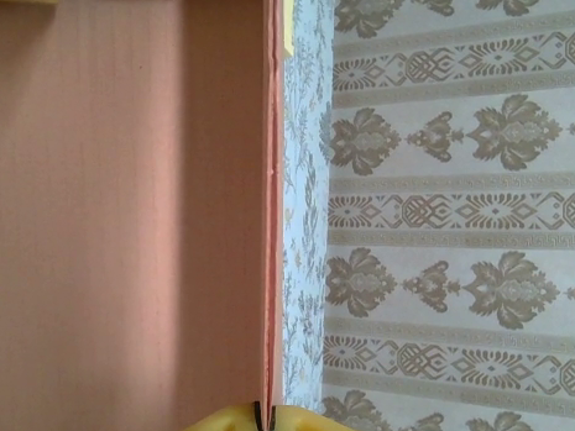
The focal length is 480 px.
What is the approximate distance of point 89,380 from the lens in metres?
0.110

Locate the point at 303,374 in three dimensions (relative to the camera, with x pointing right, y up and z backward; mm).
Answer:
(13, -134, -400)

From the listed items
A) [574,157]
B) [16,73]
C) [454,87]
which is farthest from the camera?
[454,87]

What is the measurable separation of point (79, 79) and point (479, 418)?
44.6cm

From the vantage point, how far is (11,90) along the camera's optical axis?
0.106 m

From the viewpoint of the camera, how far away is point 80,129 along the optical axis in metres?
0.107

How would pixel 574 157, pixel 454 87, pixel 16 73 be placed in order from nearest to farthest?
pixel 16 73
pixel 574 157
pixel 454 87

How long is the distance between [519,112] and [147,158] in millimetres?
425

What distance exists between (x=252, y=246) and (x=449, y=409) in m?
0.405

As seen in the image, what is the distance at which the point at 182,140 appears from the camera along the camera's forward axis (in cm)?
10.8

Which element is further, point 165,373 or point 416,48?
point 416,48

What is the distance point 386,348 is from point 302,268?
5.48 inches

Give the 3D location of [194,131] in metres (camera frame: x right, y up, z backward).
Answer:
(-0.021, 0.019, -0.108)

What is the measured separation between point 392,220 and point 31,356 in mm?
406

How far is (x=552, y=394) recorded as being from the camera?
1.361 feet

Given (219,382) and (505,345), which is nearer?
(219,382)

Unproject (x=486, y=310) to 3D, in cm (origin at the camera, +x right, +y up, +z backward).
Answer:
(17.9, -8.6, -44.0)

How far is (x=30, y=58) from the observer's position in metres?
0.106

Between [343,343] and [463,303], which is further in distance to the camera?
[343,343]

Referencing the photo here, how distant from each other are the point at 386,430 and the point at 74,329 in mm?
420

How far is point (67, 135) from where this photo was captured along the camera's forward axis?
10.7 cm

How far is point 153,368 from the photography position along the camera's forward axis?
0.359 feet

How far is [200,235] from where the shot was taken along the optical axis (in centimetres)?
10.9
